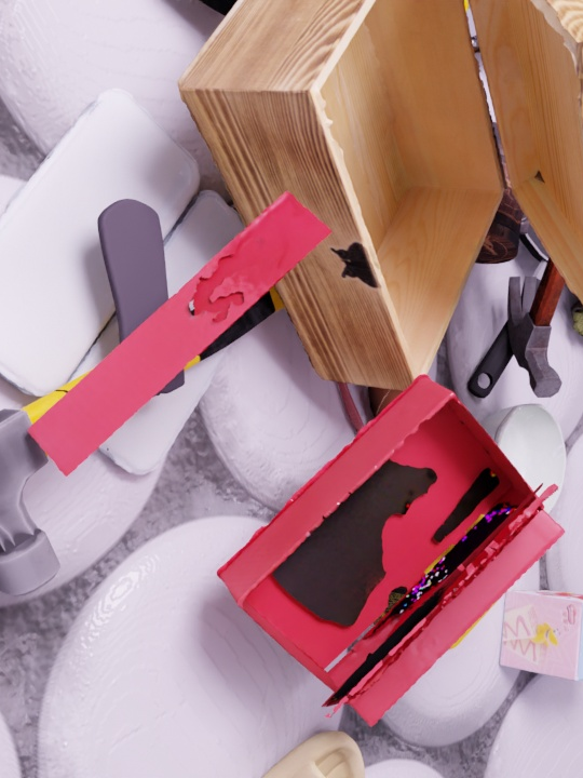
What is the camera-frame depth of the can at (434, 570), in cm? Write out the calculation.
Opposite edges: (485, 514), (372, 632)
Physical size across the line of sight ≈ 14.0 cm
Apparent size = √((485 − 372)² + (632 − 514)²) = 163 px
Focal length ≈ 990 px
Distance = focal length × physical size ÷ apparent size = 990 × 14.0 ÷ 163 = 85.0 cm
